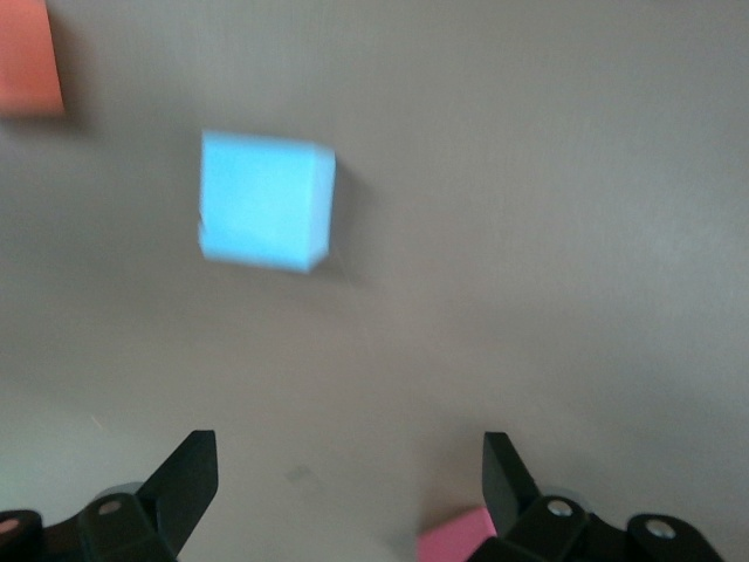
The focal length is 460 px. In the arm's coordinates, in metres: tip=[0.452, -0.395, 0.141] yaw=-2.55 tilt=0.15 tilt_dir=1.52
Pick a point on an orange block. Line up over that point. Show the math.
Orange block: pixel (29, 82)
Where the gripper would land: (382, 332)
Offset right in the image ≈ -0.207 m
Offset up in the image ≈ 0.164 m
Image right, in the arm's axes = (cos(yaw), sin(yaw)) = (cos(-2.55), sin(-2.55)) = (-0.830, -0.558)
Image up, in the arm's axes = (-sin(yaw), cos(yaw)) = (0.558, -0.830)
Move = offset right · image right + offset up · image up = -0.207 · (-0.830, -0.558) + 0.164 · (0.558, -0.830) = (0.263, -0.021) m
Target = tip + move = (0.452, -0.395) + (0.263, -0.021) = (0.715, -0.416) m
Distance to move = √(0.263² + (-0.021)²) = 0.264 m
Lined up before the move (within 0.02 m)? 0.264 ≥ 0.02, so no
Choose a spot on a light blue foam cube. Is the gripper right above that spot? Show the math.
Light blue foam cube: pixel (266, 187)
Where the gripper would land: (382, 332)
Offset right in the image ≈ -0.054 m
Offset up in the image ≈ 0.098 m
Image right, in the arm's axes = (cos(yaw), sin(yaw)) = (cos(-2.55), sin(-2.55)) = (-0.830, -0.558)
Image up, in the arm's axes = (-sin(yaw), cos(yaw)) = (0.558, -0.830)
Move = offset right · image right + offset up · image up = -0.054 · (-0.830, -0.558) + 0.098 · (0.558, -0.830) = (0.100, -0.051) m
Target = tip + move = (0.452, -0.395) + (0.100, -0.051) = (0.552, -0.446) m
Distance to move = √(0.100² + (-0.051)²) = 0.112 m
Lined up (within 0.02 m)? 0.112 ≥ 0.02, so no
